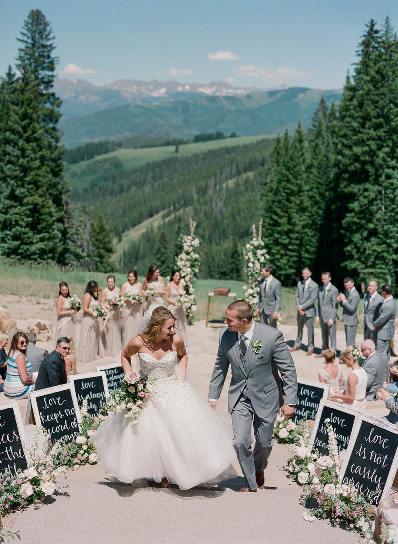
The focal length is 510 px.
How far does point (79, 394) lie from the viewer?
288 inches

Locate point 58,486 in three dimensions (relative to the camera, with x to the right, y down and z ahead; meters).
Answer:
(-1.47, 2.25, 5.30)

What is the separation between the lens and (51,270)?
23406 mm

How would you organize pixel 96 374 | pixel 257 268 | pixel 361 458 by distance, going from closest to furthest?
pixel 361 458
pixel 96 374
pixel 257 268

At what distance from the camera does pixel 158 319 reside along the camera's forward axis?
17.6 ft

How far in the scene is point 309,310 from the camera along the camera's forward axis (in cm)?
1238

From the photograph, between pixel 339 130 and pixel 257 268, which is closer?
pixel 257 268

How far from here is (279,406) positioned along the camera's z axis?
225 inches

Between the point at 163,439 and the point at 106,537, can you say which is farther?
the point at 163,439

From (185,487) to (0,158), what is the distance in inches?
1347

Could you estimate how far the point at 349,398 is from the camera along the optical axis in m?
7.47

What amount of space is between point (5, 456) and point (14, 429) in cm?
29

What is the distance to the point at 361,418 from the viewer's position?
5.28 metres

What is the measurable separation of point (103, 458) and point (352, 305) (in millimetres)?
7661

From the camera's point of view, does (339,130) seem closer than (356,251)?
No

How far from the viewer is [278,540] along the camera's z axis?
4203 millimetres

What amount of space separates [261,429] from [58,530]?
2.28 metres

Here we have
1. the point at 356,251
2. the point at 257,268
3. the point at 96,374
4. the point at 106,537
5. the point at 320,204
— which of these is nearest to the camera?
the point at 106,537

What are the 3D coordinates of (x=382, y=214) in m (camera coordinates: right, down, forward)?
(12.34, -3.83, 34.03)

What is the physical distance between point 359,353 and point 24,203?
2956 cm

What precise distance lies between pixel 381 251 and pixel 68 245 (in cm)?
2216

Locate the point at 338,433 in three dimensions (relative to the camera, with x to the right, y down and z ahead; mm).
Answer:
(1712, 1981, 6203)

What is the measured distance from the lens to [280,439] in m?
7.32
